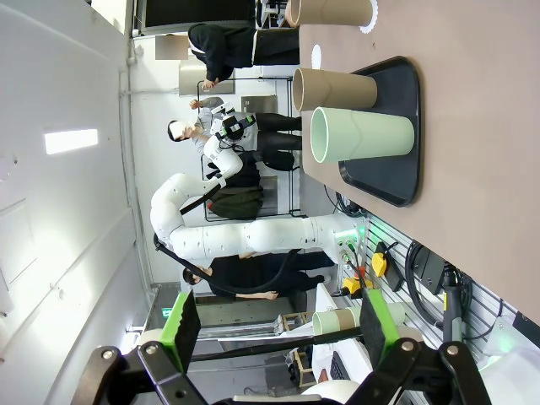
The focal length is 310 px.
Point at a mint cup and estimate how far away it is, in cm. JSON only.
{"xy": [343, 134], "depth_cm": 42.7}
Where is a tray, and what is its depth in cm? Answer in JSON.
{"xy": [391, 177], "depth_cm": 54.9}
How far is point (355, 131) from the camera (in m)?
0.431
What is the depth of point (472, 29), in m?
0.280
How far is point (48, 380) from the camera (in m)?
1.774
